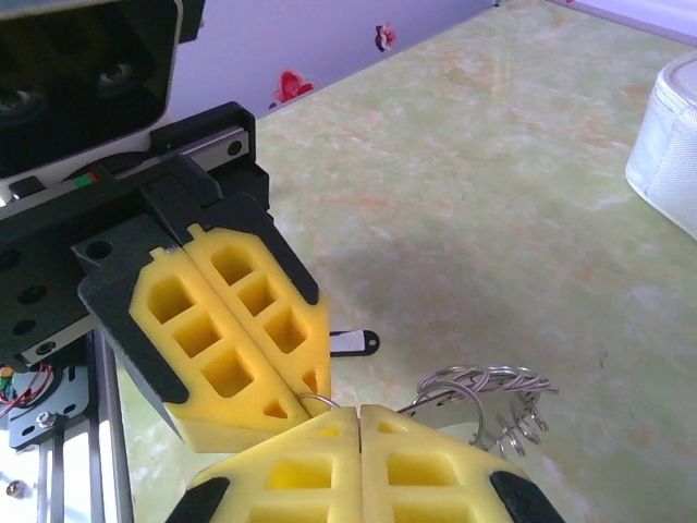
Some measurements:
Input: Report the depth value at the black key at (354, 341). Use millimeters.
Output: Roughly 335 mm.
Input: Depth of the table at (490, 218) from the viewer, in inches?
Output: Roughly 15.3 in.
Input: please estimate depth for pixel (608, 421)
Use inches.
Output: Roughly 10.4 in.
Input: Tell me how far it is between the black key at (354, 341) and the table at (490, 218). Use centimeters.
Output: Roughly 17.1 cm.
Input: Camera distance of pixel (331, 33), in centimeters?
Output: Roughly 65.4 cm.
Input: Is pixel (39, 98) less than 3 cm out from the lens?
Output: No.
